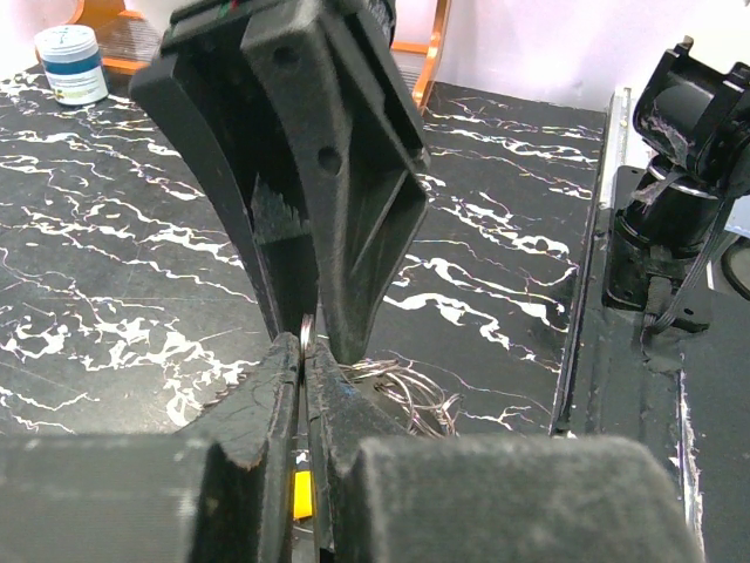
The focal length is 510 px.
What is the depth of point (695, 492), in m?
0.273
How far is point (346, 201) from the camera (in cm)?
16.2
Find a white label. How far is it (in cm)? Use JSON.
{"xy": [79, 88], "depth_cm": 58.0}
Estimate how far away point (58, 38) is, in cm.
56.3
